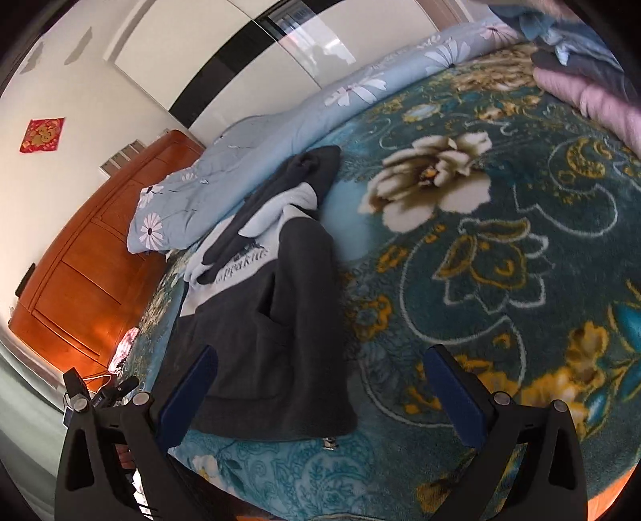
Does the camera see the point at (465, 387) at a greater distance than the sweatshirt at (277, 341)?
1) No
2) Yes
1
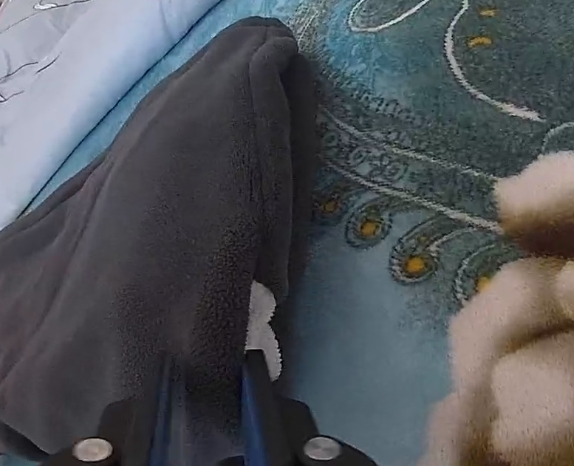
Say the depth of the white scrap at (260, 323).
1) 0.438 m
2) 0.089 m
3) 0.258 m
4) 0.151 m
4
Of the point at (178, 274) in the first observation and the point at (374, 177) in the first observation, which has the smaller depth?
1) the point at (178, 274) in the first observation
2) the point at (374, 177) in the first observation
2
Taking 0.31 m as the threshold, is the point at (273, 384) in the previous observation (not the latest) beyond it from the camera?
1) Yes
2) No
2
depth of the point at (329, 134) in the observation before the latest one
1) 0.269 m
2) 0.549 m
2
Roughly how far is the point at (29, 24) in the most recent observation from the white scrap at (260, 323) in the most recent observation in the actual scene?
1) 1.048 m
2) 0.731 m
1
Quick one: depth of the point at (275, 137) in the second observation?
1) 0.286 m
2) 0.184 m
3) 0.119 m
2
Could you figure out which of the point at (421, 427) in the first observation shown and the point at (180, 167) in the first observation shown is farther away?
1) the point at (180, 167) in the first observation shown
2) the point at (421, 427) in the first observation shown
1
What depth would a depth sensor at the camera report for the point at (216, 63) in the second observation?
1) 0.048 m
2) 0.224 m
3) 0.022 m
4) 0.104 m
2
